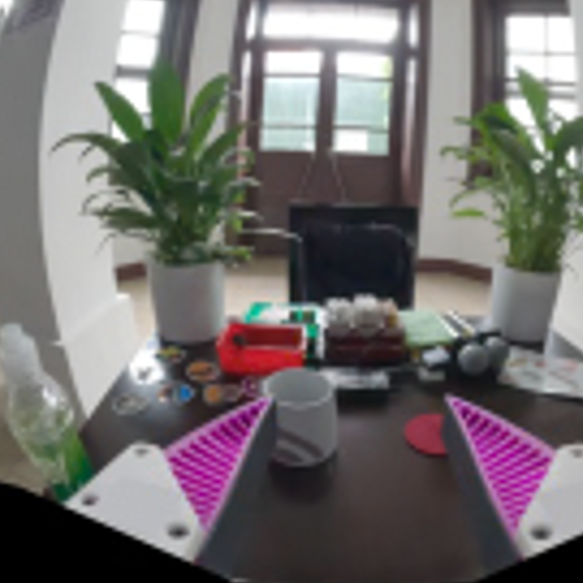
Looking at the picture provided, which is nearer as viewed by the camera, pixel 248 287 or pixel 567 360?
pixel 567 360

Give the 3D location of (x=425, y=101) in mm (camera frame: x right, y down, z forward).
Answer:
(1155, -1696, 2913)

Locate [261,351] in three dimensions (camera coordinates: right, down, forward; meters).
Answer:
(-0.050, 0.097, 0.601)

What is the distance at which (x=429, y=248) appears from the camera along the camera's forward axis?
339.3 cm

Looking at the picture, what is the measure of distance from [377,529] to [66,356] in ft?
4.15

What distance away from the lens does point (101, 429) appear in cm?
46.1

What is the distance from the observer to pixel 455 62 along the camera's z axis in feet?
8.95

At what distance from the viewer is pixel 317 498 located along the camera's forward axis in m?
0.37

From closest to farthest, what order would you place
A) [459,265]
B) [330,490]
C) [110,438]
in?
[330,490], [110,438], [459,265]

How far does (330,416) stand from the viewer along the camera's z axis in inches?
16.62

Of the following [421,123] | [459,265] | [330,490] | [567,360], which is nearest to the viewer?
[330,490]

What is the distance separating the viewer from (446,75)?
2789 millimetres

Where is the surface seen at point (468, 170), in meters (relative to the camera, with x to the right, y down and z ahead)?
(1.589, -1.091, 3.033)

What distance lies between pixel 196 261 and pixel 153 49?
3.47 m

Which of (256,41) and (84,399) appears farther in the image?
(256,41)

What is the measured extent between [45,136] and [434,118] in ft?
10.12

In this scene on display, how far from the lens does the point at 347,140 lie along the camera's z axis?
11.332 ft

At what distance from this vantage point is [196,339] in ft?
2.38

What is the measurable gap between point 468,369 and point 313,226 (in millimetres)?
732

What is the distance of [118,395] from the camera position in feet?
1.79

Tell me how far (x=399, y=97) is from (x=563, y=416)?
11.421ft

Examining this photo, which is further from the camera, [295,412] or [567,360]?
[567,360]

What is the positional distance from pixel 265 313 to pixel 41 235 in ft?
2.98
